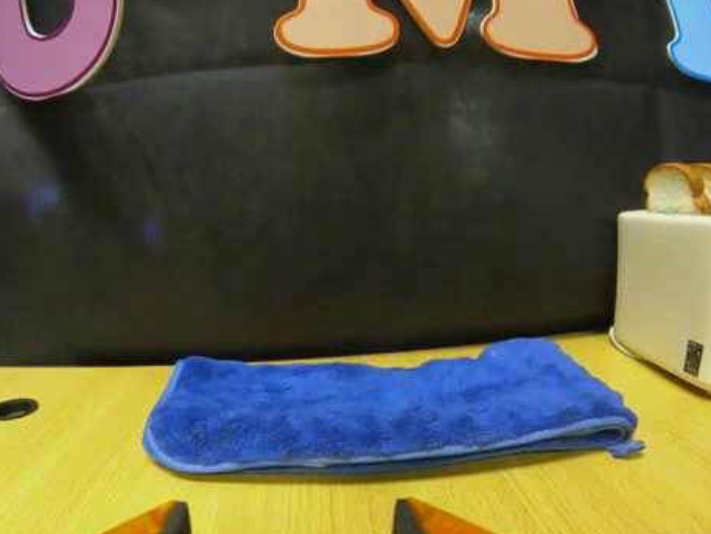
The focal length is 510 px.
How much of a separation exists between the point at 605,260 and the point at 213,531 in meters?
0.488

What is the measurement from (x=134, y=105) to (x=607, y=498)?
1.706 ft

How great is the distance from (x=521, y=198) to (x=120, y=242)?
1.348ft

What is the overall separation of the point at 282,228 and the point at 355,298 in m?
0.109

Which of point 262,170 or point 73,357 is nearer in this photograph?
point 262,170

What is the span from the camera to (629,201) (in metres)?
0.493

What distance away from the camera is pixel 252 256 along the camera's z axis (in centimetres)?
48.2

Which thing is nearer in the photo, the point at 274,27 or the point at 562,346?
the point at 274,27

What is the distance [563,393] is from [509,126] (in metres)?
0.295

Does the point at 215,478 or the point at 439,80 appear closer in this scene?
the point at 215,478

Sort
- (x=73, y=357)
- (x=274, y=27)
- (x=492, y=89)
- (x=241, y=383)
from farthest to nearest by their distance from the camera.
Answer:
(x=73, y=357)
(x=492, y=89)
(x=274, y=27)
(x=241, y=383)

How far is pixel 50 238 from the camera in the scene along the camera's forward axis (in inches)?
17.93

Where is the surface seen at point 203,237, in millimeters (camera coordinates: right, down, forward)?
(-149, -34, 471)

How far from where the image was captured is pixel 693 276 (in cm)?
34.8

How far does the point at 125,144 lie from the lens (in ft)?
1.428

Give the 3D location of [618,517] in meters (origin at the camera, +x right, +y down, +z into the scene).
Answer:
(0.145, 0.145, 0.206)

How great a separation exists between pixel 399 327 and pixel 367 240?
11.1 cm

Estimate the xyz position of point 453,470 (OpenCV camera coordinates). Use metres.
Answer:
(0.063, 0.139, 0.276)

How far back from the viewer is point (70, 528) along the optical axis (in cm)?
20.5

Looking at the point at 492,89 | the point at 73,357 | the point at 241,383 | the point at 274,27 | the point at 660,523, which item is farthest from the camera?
the point at 73,357

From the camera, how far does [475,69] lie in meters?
0.443

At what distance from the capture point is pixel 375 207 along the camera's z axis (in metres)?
0.475

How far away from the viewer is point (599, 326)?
537mm
